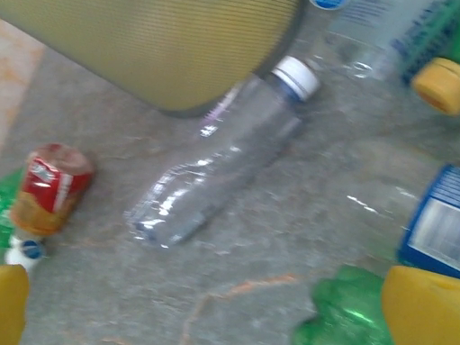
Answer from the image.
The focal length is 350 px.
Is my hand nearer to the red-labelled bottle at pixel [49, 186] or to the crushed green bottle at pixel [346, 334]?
crushed green bottle
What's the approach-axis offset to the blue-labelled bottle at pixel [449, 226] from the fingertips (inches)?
2.0
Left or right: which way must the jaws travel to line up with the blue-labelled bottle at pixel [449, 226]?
right
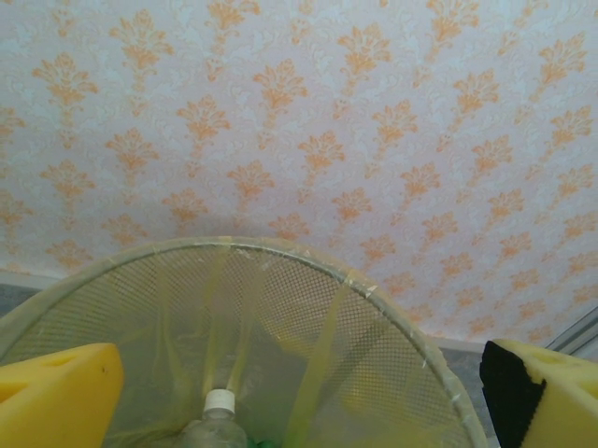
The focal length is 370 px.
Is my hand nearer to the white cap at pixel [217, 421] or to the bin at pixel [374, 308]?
bin
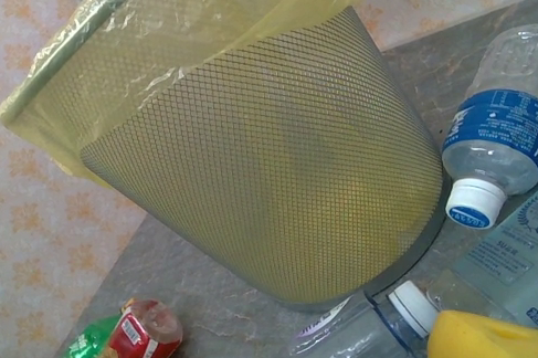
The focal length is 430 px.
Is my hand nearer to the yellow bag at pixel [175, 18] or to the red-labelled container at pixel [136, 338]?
yellow bag
